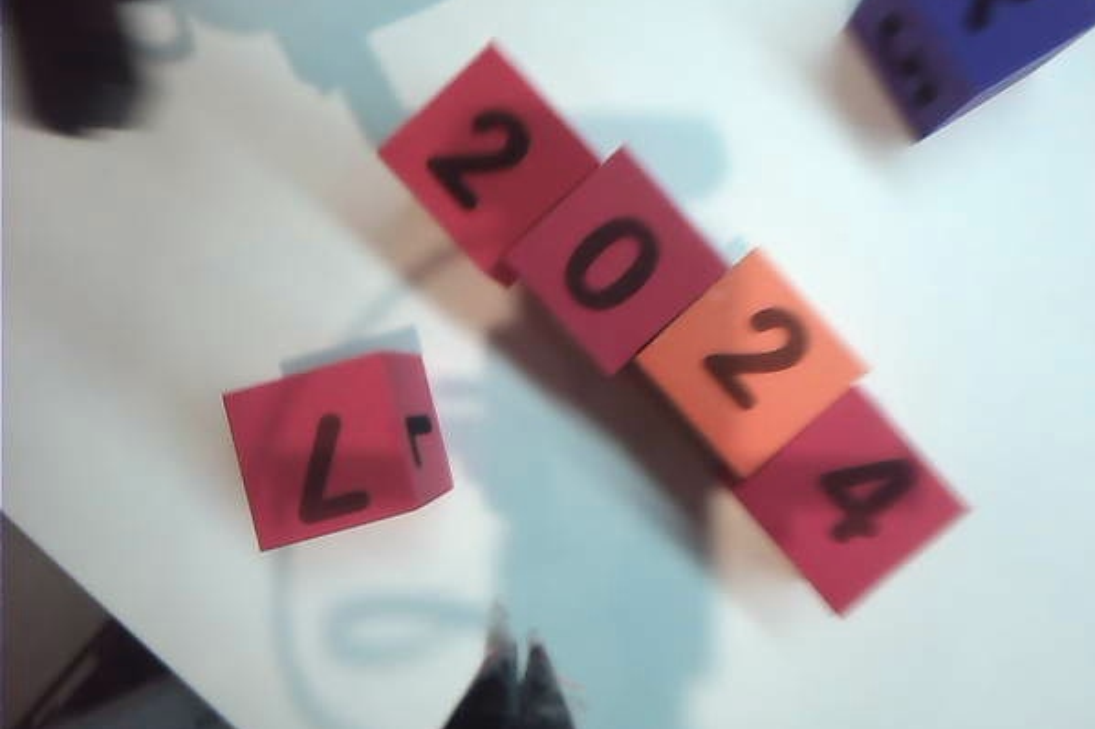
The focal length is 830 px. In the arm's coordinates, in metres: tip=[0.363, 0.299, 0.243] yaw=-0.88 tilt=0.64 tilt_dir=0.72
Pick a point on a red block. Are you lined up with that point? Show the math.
Red block: at (339, 444)
Spot straight below the gripper: (590, 496)
Error right in the image ≈ -0.075 m
Error up in the image ≈ 0.019 m
Image right, in the arm's axes = (cos(yaw), sin(yaw)) = (cos(-0.88), sin(-0.88)) = (0.637, -0.771)
Image up, in the arm's axes = (-sin(yaw), cos(yaw)) = (0.771, 0.637)
Move = error right · image right + error up · image up = -0.075 · (0.637, -0.771) + 0.019 · (0.771, 0.637) = (-0.033, 0.070) m
Target = tip + move = (0.363, 0.299) + (-0.033, 0.070) = (0.330, 0.369) m
Length of the move = √((-0.033)² + 0.070²) = 0.077 m
Lined up (within 0.02 m)? 0.077 ≥ 0.02, so no
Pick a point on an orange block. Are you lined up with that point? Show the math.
Orange block: at (751, 363)
Spot straight below the gripper: (590, 496)
Error right in the image ≈ 0.050 m
Error up in the image ≈ 0.045 m
Image right, in the arm's axes = (cos(yaw), sin(yaw)) = (cos(-0.88), sin(-0.88)) = (0.637, -0.771)
Image up, in the arm's axes = (-sin(yaw), cos(yaw)) = (0.771, 0.637)
Move = error right · image right + error up · image up = 0.050 · (0.637, -0.771) + 0.045 · (0.771, 0.637) = (0.067, -0.010) m
Target = tip + move = (0.363, 0.299) + (0.067, -0.010) = (0.430, 0.289) m
Length of the move = √(0.067² + (-0.010)²) = 0.068 m
Lined up (within 0.02 m)? 0.068 ≥ 0.02, so no
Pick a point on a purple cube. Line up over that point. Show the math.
Purple cube: at (971, 6)
Spot straight below the gripper: (590, 496)
Error right in the image ≈ 0.115 m
Error up in the image ≈ 0.153 m
Image right, in the arm's axes = (cos(yaw), sin(yaw)) = (cos(-0.88), sin(-0.88)) = (0.637, -0.771)
Image up, in the arm's axes = (-sin(yaw), cos(yaw)) = (0.771, 0.637)
Move = error right · image right + error up · image up = 0.115 · (0.637, -0.771) + 0.153 · (0.771, 0.637) = (0.191, 0.009) m
Target = tip + move = (0.363, 0.299) + (0.191, 0.009) = (0.554, 0.308) m
Length of the move = √(0.191² + 0.009²) = 0.191 m
Lined up before moving (within 0.02 m)? 0.191 ≥ 0.02, so no
